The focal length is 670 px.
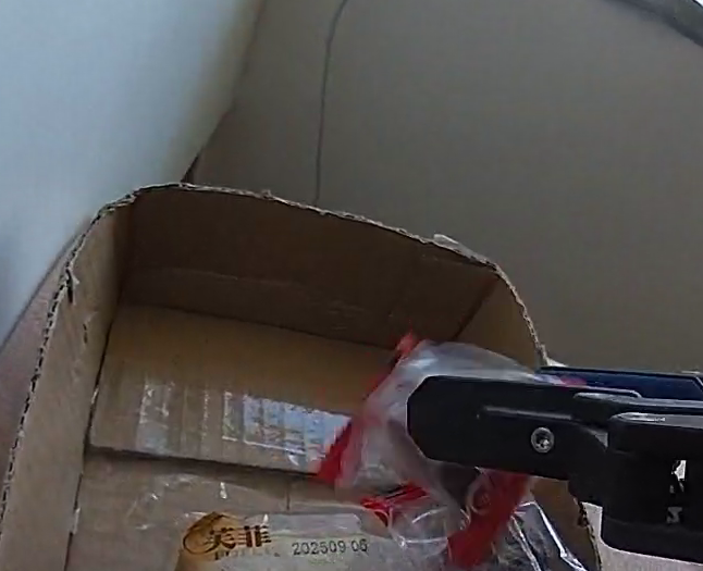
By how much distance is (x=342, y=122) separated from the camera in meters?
0.72

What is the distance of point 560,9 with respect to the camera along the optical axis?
623 millimetres

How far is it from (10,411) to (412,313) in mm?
177

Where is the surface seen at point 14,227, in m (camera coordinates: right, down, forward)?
(-0.131, -0.029, 0.242)

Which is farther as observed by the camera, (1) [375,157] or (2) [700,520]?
(1) [375,157]

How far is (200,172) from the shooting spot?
0.78m

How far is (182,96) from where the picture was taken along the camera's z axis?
1.561ft

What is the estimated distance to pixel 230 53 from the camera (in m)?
0.59

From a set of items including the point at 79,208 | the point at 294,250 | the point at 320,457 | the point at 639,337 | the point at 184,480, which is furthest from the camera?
the point at 639,337

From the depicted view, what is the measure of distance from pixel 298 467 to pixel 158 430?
0.181 feet

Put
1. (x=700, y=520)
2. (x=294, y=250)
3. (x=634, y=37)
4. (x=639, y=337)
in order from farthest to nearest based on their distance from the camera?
(x=639, y=337) > (x=634, y=37) > (x=294, y=250) > (x=700, y=520)

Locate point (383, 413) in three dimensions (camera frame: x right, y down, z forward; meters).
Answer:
(0.008, 0.032, 0.166)

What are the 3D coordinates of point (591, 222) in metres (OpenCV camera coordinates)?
(0.279, -0.084, 0.756)

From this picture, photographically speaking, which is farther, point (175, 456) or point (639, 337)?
point (639, 337)

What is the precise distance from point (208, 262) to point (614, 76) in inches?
21.60

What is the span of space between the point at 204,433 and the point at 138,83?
0.21 m

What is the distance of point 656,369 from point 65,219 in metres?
0.81

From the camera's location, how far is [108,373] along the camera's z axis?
0.25 metres

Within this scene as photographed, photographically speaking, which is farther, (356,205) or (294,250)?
(356,205)

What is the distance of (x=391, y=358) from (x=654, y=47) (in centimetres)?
52.7

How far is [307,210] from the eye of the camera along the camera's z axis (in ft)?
0.88

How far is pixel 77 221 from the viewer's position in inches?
12.76

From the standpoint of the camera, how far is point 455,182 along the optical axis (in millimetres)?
749
